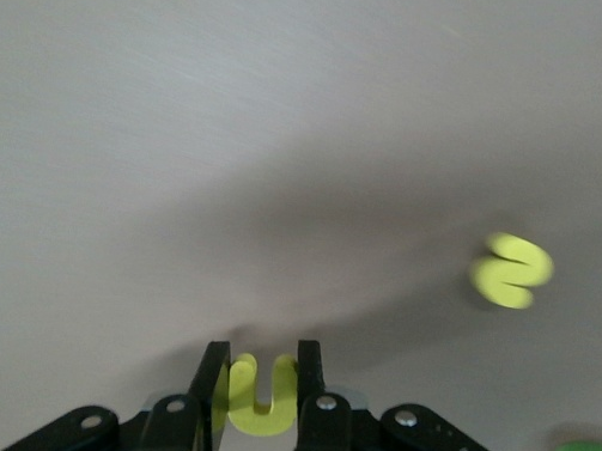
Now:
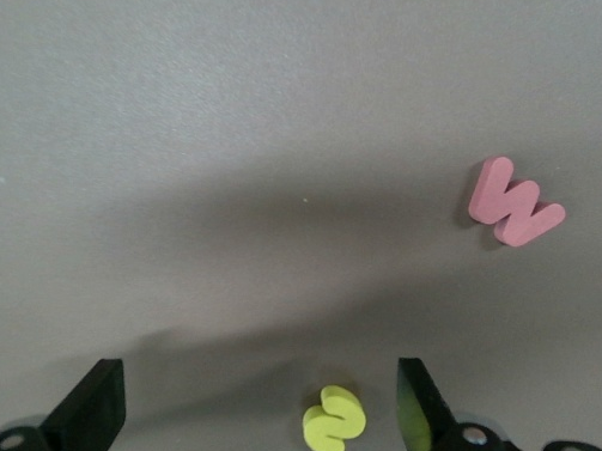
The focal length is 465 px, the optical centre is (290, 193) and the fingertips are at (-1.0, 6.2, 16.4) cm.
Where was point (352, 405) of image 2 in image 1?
[530, 250]
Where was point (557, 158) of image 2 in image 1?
out of view
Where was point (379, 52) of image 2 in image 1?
out of view
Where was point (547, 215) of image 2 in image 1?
out of view
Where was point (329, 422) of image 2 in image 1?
[507, 268]
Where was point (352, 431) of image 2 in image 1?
[539, 277]
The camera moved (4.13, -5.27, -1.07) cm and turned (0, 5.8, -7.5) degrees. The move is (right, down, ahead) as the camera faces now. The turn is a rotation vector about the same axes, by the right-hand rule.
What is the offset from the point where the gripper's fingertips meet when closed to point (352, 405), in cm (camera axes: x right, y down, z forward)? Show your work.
Match in image 1: (530, 250)
Lens distortion: small
With the camera's turn undone = (530, 250) rotated by (0, -5.8, 7.5) degrees = (464, 274)
Shift in y = 274 - 405 = -131 px
Pixels from centre = 274 - 193 = 81 px
Depth = (focal length * move down - pixels from centre * move ahead) / shift = (465 * (-5.27) - 81 * (-1.07)) / (-131) = (-2450.55 - (-86.67)) / (-131) = -2363.88 / (-131) = 18.0 cm
Right of the camera = (x - centre x) * depth / focal length = (352 - 290) * 18.0 / 465 = 2.4 cm
Down from the camera = (y - centre y) * depth / focal length = (405 - 193) * 18.0 / 465 = 8.2 cm
From the fingertips = (right, down, depth) - fingertips = (2.4, 8.2, 18.0) - (-1.0, 6.2, 16.4) = (3.4, 2.0, 1.6) cm
Would closing now pinch that exact spot? no
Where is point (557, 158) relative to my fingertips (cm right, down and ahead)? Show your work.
Match in image 1: out of view, so can't triangulate
Depth ≈ 17.9 cm
Right of the camera = (x - centre x) * depth / focal length = (557 - 290) * 17.9 / 465 = 10.3 cm
Down from the camera = (y - centre y) * depth / focal length = (158 - 193) * 17.9 / 465 = -1.3 cm
From the fingertips = (right, down, depth) - fingertips = (10.3, -1.3, 17.9) - (-1.0, 6.2, 16.4) = (11.3, -7.5, 1.5) cm
Would closing now pinch that exact spot? no
